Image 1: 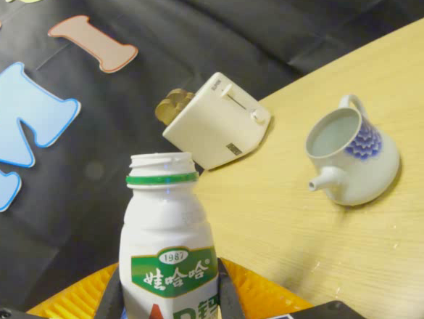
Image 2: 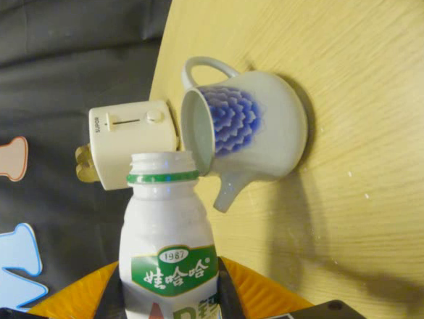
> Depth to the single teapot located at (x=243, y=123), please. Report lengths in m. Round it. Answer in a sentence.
The single teapot located at (x=243, y=123) appears at a camera distance of 0.13 m.
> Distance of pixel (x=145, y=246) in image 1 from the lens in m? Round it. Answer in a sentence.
Pixel (x=145, y=246) in image 1 has a depth from the camera of 0.10 m.
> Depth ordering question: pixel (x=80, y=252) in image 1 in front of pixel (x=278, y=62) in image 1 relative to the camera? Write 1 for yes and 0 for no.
1
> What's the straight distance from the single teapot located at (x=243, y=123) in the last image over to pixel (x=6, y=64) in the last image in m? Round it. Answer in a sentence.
The distance of the single teapot located at (x=243, y=123) in the last image from pixel (x=6, y=64) in the last image is about 0.91 m.
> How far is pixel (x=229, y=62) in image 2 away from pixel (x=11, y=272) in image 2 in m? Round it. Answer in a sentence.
A straight line from pixel (x=229, y=62) in image 2 to pixel (x=11, y=272) in image 2 would be 0.70 m long.
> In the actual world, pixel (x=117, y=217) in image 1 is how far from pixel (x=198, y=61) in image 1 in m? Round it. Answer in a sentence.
The distance separating pixel (x=117, y=217) in image 1 and pixel (x=198, y=61) in image 1 is roughly 0.63 m.
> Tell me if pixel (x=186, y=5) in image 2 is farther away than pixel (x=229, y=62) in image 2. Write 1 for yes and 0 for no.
1
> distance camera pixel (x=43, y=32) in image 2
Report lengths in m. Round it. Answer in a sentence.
Along the camera's viewing axis, pixel (x=43, y=32) in image 2 is 0.52 m out.
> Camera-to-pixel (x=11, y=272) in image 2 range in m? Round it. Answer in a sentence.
The range from the camera to pixel (x=11, y=272) in image 2 is 0.37 m.
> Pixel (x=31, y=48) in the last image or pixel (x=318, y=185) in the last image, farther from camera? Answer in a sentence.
Of the two, pixel (x=31, y=48) in the last image and pixel (x=318, y=185) in the last image, the farther is pixel (x=31, y=48) in the last image.
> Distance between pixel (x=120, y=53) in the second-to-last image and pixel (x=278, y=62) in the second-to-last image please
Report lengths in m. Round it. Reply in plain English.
Straight-line distance, pixel (x=120, y=53) in the second-to-last image to pixel (x=278, y=62) in the second-to-last image: 0.58 m.
